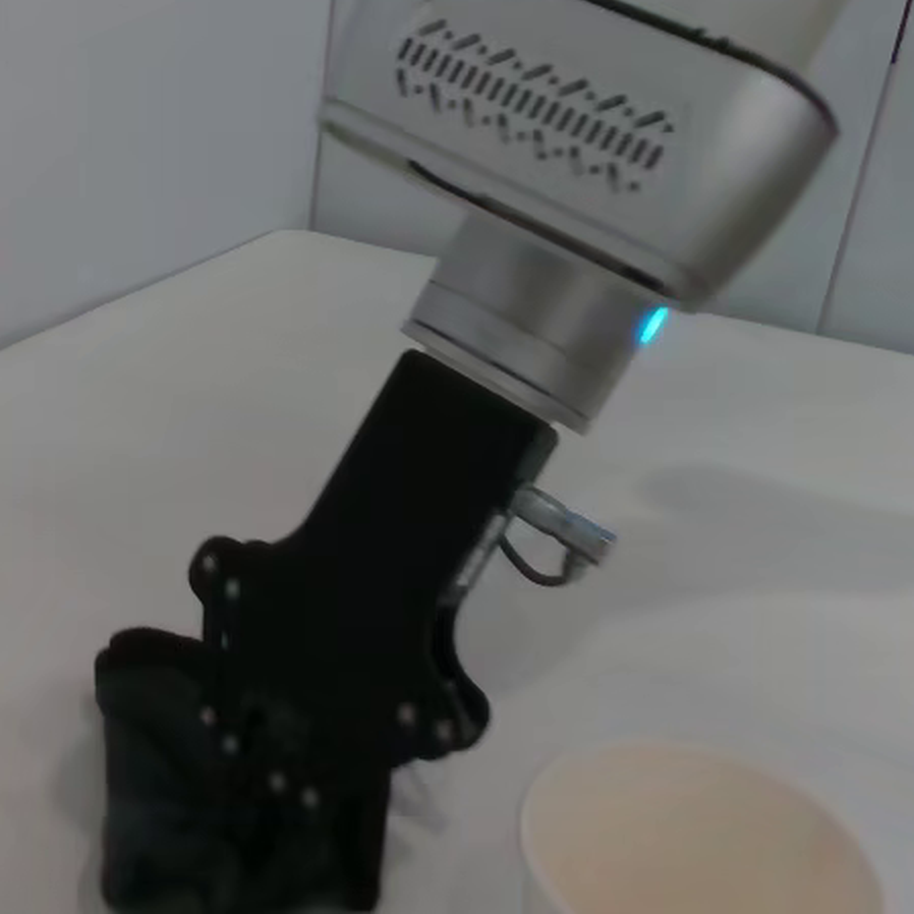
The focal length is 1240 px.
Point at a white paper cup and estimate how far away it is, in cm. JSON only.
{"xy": [630, 827], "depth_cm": 29.3}
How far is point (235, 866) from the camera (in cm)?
31.0
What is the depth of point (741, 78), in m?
0.24
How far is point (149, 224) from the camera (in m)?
0.79
